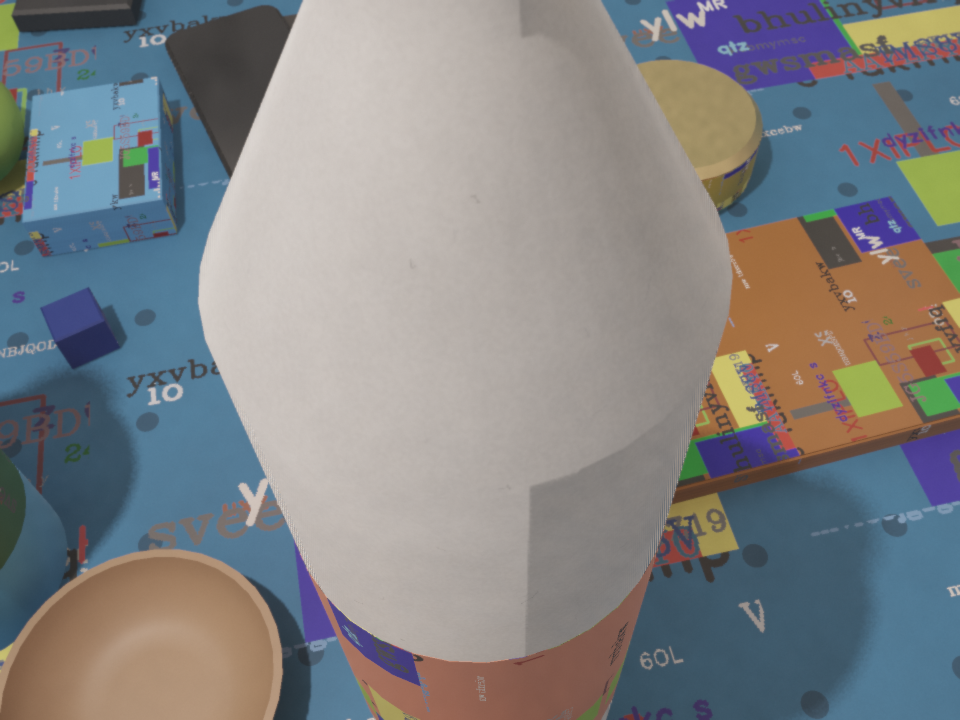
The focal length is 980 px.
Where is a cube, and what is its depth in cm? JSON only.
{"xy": [79, 328], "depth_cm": 42.0}
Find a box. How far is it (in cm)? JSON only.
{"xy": [100, 167], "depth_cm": 47.1}
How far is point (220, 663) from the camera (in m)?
0.355
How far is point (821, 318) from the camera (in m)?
0.424
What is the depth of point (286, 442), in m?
0.143
